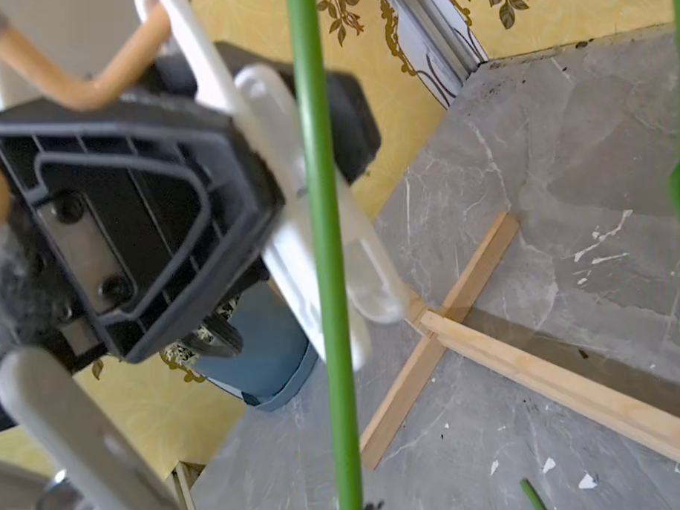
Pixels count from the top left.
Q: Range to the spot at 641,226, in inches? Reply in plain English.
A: The camera is separated from the spot at 641,226 by 16.3 inches.
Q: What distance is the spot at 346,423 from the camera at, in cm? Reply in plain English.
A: The spot at 346,423 sits 8.7 centimetres from the camera.
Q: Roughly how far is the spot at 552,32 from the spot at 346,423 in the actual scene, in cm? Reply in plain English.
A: In the real scene, the spot at 552,32 and the spot at 346,423 are separated by 71.1 centimetres, point to point.
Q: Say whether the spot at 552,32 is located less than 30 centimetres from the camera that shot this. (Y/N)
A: N
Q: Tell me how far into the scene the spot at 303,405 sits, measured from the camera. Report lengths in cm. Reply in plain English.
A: From the viewpoint of this photo, the spot at 303,405 is 59.1 centimetres away.
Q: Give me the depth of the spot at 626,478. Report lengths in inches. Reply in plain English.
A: From where the picture was taken, the spot at 626,478 is about 12.5 inches away.
